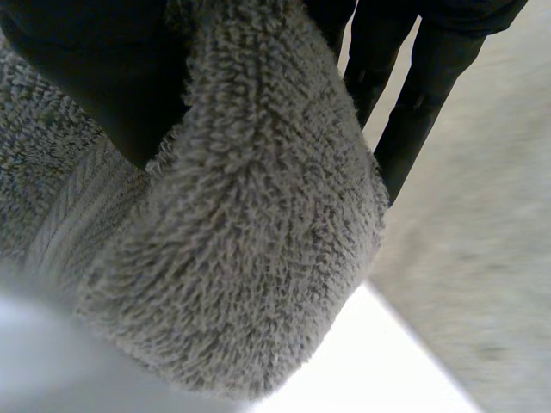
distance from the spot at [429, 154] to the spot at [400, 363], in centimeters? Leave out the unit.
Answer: 35.5
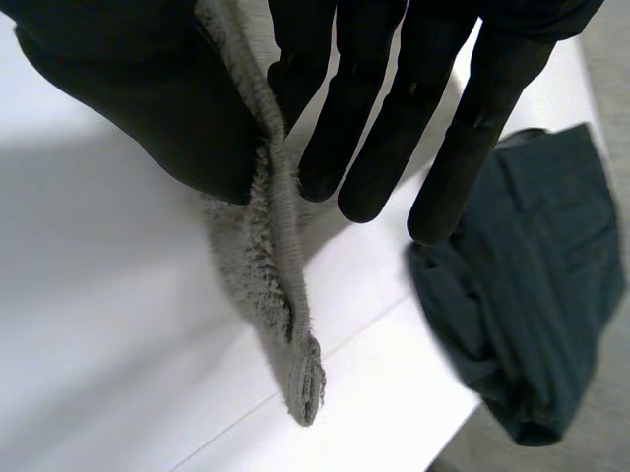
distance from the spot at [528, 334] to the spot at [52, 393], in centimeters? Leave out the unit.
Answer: 29.3
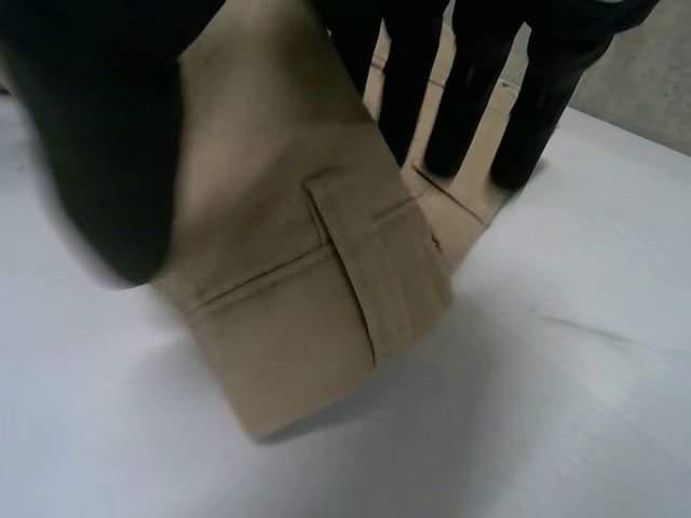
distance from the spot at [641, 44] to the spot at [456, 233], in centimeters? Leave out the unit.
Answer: 52.5
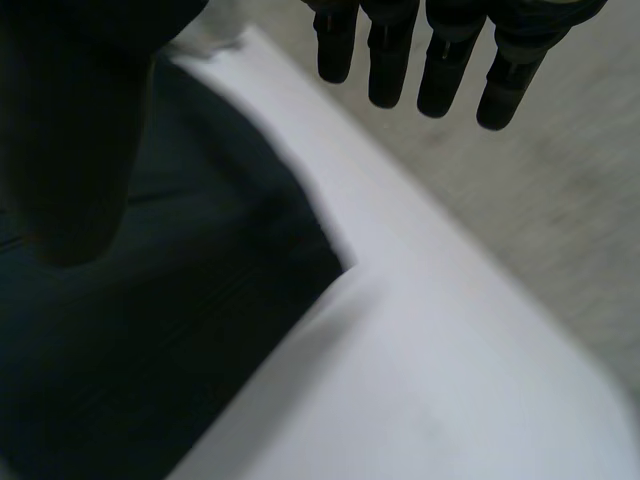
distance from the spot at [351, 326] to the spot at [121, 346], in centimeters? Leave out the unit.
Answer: 15.6
